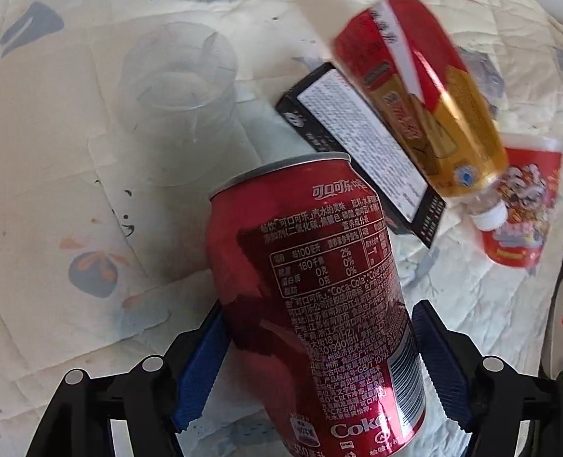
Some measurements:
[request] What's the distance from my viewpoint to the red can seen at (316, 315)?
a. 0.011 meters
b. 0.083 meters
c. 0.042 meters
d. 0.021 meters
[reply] b
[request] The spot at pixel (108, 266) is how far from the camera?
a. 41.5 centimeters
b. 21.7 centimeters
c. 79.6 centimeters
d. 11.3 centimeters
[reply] d
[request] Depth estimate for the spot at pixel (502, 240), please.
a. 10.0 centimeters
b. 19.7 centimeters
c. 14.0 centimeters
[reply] b
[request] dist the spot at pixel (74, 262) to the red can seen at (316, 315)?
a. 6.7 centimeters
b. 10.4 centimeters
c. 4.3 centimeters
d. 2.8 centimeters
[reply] b
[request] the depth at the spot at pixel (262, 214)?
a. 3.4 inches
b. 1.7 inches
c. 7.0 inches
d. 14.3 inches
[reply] a
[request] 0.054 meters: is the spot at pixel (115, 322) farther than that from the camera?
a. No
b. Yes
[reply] b
